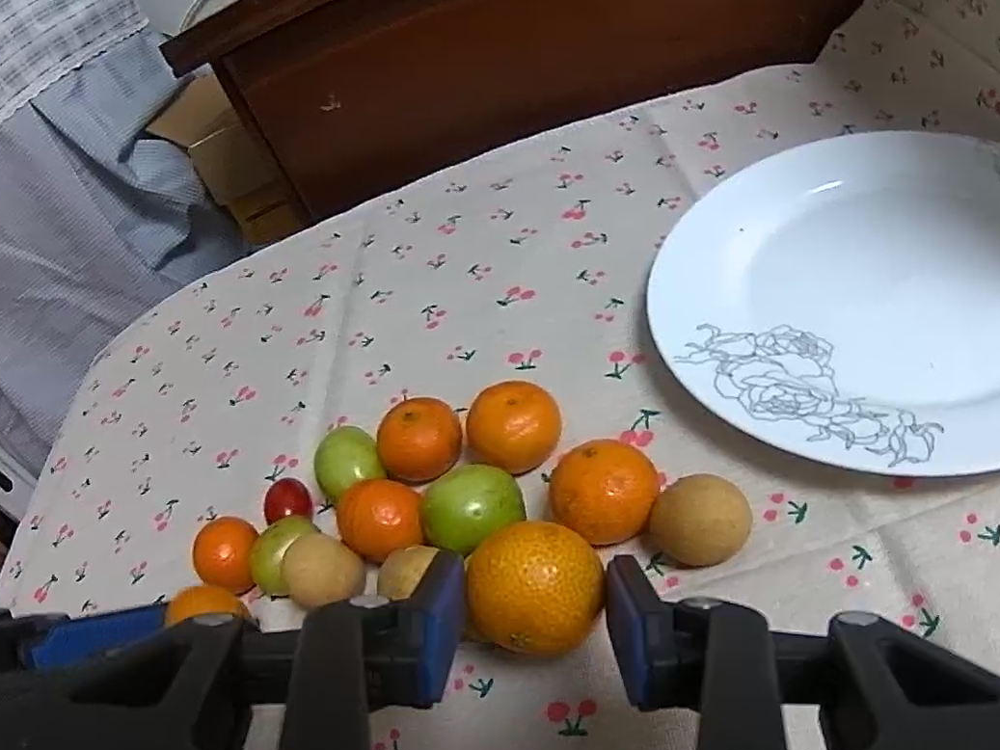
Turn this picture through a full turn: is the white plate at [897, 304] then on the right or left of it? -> right
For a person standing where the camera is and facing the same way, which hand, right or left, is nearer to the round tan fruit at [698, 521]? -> right
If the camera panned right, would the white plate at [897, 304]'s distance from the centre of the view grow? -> no
